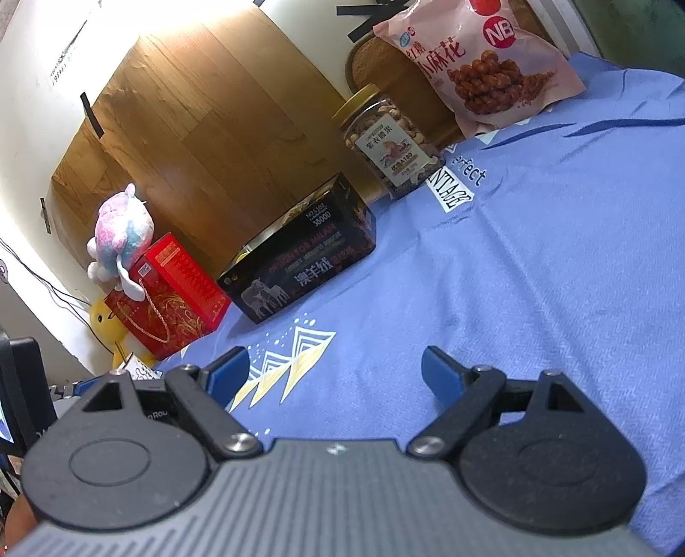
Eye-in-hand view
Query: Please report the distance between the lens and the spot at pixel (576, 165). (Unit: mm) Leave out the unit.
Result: 197
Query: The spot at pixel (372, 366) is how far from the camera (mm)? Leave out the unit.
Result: 218
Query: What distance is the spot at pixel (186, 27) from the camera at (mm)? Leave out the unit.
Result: 388
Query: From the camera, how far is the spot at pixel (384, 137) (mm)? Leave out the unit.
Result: 400
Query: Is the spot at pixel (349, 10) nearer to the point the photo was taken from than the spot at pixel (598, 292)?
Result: no
